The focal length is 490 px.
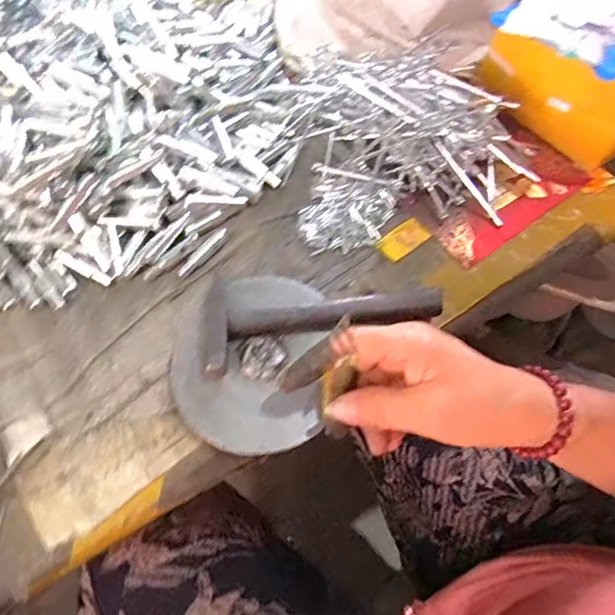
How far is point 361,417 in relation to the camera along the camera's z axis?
315 mm

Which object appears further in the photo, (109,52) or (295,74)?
(295,74)

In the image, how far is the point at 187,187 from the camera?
0.409 m

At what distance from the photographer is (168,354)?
367 millimetres

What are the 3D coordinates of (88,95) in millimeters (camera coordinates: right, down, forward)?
(-185, -179, 392)

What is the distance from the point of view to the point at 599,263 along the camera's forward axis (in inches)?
27.85

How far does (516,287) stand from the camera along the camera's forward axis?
42.1 centimetres

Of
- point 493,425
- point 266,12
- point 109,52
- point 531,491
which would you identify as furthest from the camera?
point 266,12

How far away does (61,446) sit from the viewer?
0.339 meters

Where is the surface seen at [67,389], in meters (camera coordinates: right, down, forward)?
(-0.170, 0.055, 0.358)

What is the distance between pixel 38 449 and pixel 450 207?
14.28 inches

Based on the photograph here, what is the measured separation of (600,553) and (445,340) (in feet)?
0.789

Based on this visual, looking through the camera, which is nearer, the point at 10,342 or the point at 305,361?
the point at 305,361

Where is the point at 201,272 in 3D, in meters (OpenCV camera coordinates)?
(-0.086, -0.031, 0.399)

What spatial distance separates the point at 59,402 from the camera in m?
0.354

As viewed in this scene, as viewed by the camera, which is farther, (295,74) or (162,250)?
(295,74)

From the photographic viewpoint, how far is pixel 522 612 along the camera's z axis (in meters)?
0.348

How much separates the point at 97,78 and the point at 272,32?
0.206 meters

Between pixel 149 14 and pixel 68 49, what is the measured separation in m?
0.101

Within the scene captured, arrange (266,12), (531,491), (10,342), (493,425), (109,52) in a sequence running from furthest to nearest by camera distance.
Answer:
(266,12)
(531,491)
(109,52)
(10,342)
(493,425)

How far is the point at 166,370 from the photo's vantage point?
1.186 ft

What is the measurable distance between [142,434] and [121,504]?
0.042 meters

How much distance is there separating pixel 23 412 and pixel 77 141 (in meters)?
0.201
